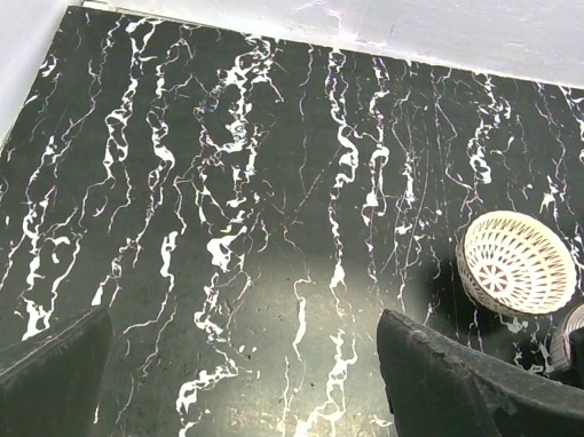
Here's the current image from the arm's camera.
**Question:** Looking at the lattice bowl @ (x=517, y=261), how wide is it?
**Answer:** 12 cm

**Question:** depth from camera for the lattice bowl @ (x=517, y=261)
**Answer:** 47 cm

